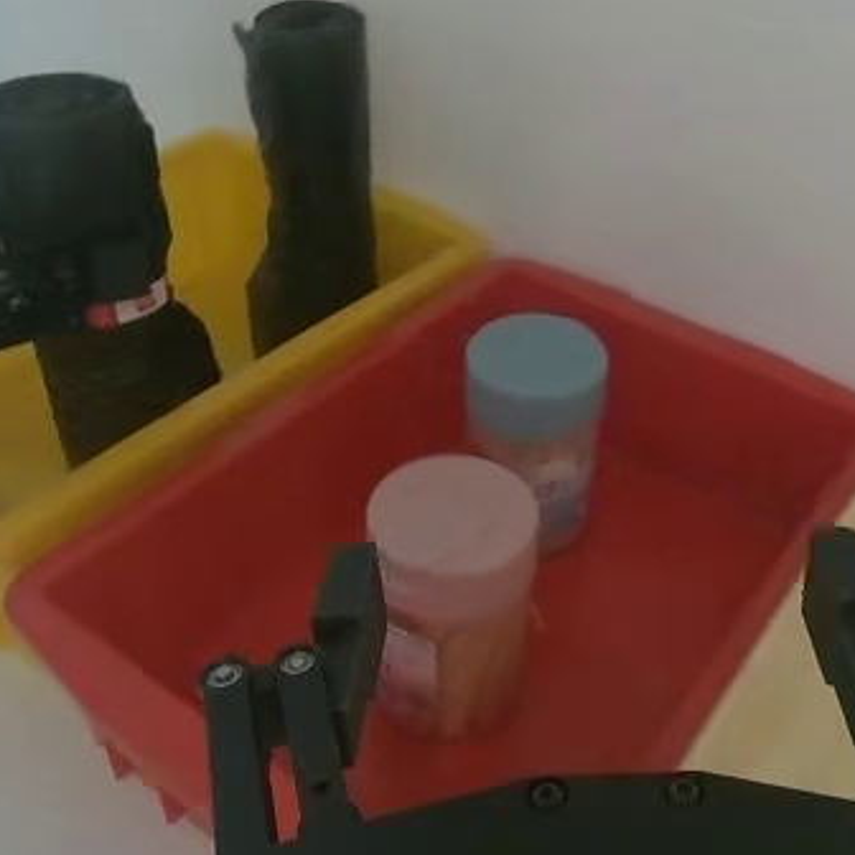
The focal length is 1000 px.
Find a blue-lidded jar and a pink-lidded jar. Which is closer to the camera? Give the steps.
Blue-lidded jar: at (535, 367), depth ≈ 34.2 cm
Pink-lidded jar: at (451, 517), depth ≈ 28.4 cm
Comparison: 28.4 < 34.2
Closer: pink-lidded jar
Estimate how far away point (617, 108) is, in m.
0.379
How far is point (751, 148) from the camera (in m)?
0.356
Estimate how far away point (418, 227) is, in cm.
44.4
